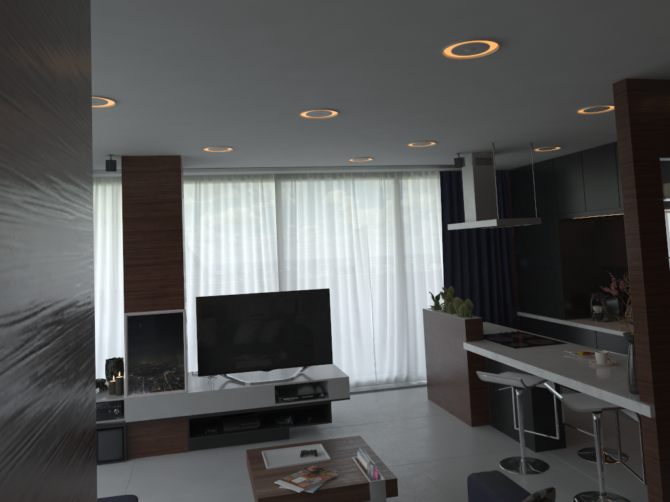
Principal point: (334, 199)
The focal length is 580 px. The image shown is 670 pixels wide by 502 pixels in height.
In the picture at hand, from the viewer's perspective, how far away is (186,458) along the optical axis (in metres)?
4.76

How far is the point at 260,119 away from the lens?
12.7 ft

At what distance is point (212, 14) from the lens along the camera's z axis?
210 centimetres

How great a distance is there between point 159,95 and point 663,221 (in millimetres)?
2861

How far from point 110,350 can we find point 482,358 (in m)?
3.88

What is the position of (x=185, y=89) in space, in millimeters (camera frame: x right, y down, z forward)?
(-788, -582, 3047)

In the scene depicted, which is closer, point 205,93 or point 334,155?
point 205,93

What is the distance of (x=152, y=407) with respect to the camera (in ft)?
15.8

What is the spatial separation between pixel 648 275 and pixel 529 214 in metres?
3.84

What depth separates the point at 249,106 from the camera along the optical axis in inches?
137

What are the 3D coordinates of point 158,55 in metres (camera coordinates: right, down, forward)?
(-0.77, -0.62, 2.51)

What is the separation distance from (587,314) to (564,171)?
1.61m

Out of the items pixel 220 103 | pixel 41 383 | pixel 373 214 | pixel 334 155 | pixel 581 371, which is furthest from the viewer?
pixel 373 214

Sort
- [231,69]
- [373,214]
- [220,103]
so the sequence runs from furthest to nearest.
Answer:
1. [373,214]
2. [220,103]
3. [231,69]

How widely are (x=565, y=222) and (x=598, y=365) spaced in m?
2.61

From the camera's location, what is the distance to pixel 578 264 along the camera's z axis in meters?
6.42

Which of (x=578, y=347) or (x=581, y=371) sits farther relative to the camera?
(x=578, y=347)

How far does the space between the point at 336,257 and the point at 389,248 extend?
674 mm

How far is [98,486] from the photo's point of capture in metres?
4.27

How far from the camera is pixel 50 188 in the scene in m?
0.68

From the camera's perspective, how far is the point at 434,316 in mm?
5988

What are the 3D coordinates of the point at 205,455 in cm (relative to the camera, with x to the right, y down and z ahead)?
(-108, 213, 482)

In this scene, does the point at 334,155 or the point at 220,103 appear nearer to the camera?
the point at 220,103
